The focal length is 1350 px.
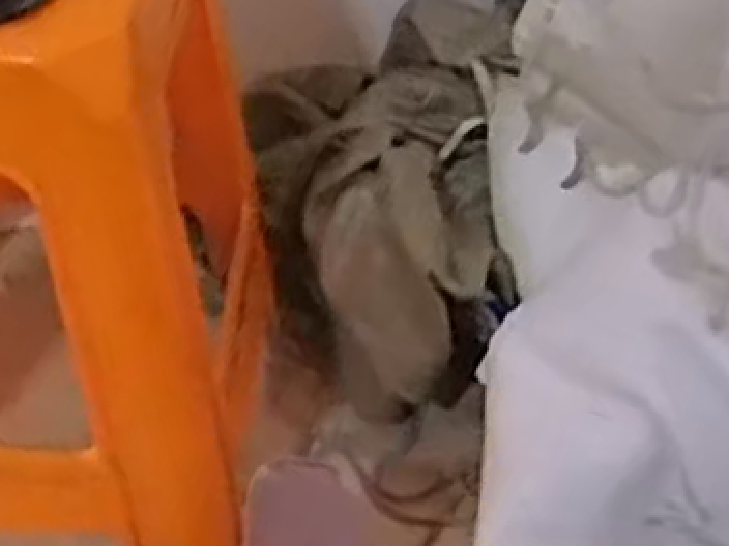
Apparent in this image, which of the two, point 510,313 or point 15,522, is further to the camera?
point 510,313

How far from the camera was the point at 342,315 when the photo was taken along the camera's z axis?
1.15 meters

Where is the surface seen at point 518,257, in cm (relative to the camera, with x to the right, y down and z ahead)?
(12.8, -1.3, 114.2)

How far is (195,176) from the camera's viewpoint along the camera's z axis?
3.912 ft

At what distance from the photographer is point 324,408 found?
1218 mm

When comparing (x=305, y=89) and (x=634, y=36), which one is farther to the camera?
(x=305, y=89)

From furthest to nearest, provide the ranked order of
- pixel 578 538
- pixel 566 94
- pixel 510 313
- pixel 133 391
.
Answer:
pixel 566 94 → pixel 510 313 → pixel 578 538 → pixel 133 391

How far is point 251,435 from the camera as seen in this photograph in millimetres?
1197

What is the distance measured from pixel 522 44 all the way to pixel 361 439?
1.264 ft

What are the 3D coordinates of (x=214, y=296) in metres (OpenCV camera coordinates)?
(-0.147, 0.023, 1.317)

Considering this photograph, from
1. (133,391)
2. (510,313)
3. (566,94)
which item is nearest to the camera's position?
(133,391)

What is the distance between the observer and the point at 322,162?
50.72 inches

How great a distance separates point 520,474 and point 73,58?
0.47m

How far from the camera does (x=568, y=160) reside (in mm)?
1226

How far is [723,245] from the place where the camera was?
3.558ft

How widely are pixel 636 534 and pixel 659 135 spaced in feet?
1.25

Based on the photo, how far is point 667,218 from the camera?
1.12 metres

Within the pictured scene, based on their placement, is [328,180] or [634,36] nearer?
[634,36]

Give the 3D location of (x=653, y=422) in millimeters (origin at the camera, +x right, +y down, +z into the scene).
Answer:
(210, 110, 1008)

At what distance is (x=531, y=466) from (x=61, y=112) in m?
0.45

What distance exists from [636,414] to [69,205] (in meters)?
0.45

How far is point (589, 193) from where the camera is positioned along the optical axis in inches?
46.18

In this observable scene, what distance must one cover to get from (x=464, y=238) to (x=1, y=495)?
464 millimetres
